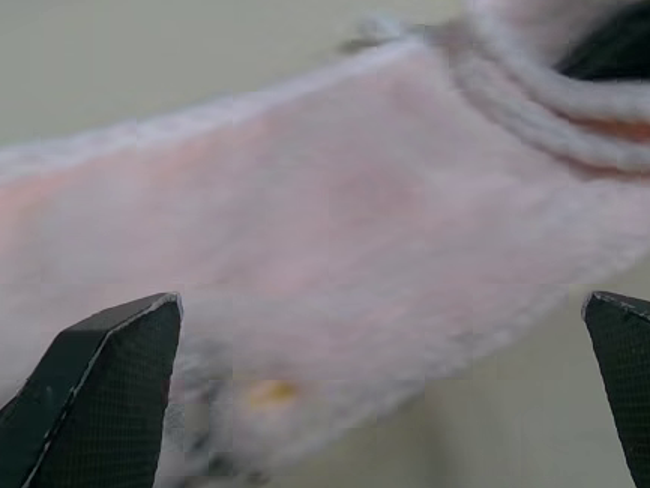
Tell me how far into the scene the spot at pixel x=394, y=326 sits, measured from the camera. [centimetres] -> About 14.1 cm.
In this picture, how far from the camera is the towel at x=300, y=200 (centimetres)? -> About 17.4 cm.
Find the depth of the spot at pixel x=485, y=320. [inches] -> About 5.6 in.
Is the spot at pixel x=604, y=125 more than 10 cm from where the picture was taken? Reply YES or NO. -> YES.
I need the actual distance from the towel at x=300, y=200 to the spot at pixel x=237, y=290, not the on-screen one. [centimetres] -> About 3.9 cm.
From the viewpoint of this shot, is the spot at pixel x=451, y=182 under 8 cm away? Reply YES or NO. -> NO.
